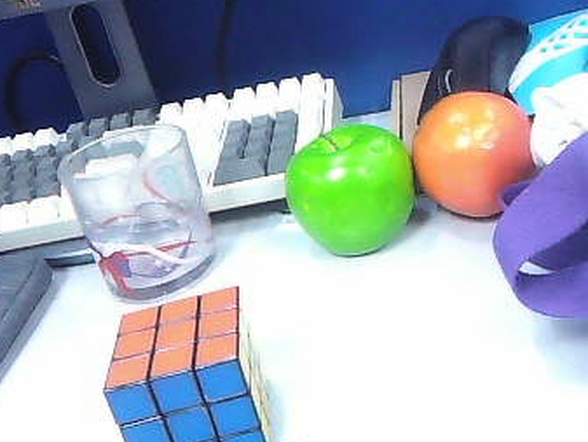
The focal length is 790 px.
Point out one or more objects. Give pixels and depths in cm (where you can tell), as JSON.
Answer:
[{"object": "glass cup", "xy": [140, 210]}, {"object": "green apple", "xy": [349, 187], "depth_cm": 46.3}]

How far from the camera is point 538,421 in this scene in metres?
0.343

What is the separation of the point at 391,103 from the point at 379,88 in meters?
0.050

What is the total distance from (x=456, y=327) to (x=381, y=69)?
328 mm

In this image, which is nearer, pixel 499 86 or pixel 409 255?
pixel 409 255

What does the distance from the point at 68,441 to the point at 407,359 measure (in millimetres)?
172

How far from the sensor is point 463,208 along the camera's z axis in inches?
19.09

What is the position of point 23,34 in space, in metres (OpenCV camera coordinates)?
(-0.236, -0.164, 0.703)

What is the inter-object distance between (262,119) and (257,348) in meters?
0.219

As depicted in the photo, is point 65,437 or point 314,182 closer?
point 65,437

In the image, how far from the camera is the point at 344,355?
0.416m

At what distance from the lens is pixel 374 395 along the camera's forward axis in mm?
384

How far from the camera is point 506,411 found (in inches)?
13.89

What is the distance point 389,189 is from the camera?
1.536ft

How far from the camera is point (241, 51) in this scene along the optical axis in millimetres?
682

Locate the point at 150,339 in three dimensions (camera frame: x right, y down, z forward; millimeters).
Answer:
(-63, 52, 365)

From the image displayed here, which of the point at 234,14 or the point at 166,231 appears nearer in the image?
the point at 166,231

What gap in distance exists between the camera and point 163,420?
0.350 metres
